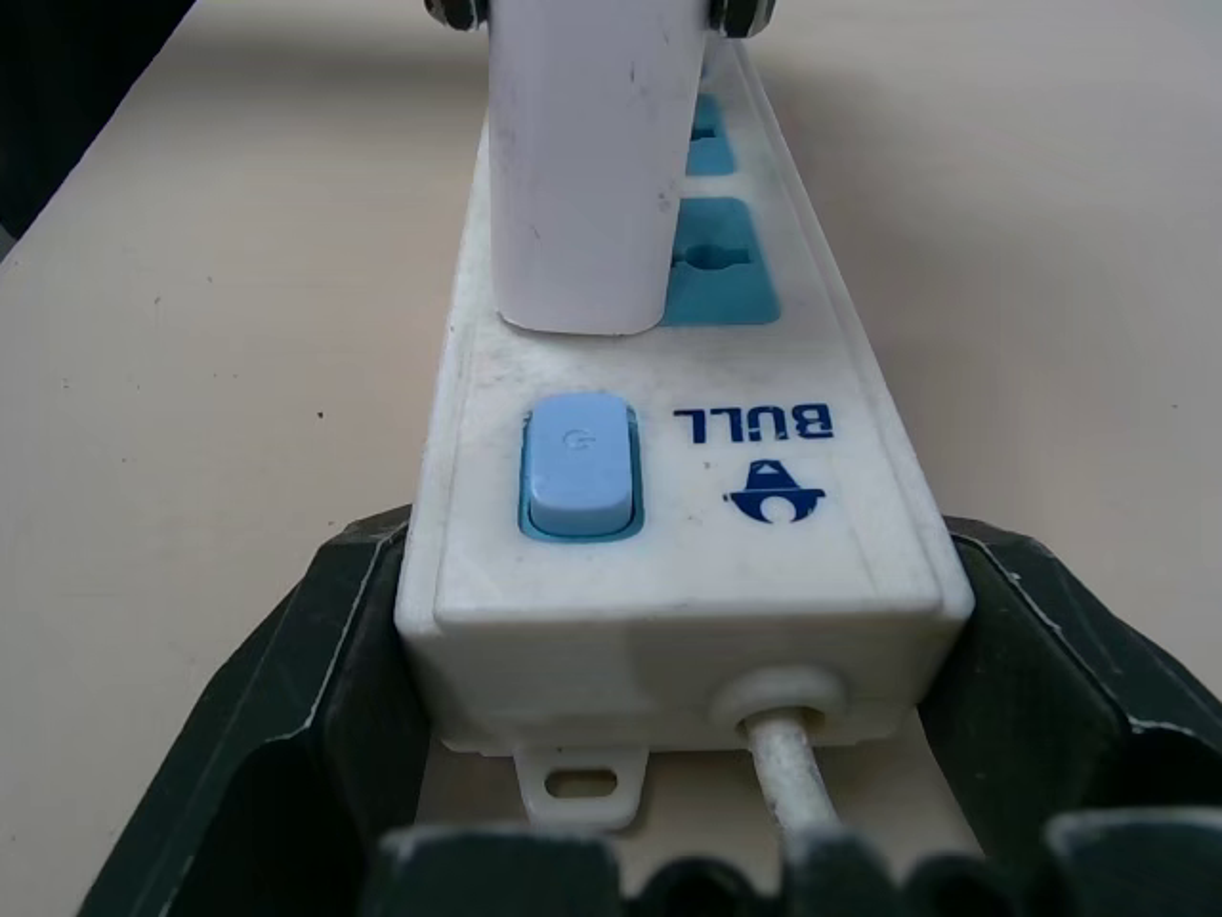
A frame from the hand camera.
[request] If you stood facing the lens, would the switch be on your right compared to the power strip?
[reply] yes
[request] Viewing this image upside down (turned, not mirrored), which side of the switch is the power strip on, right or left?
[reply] left
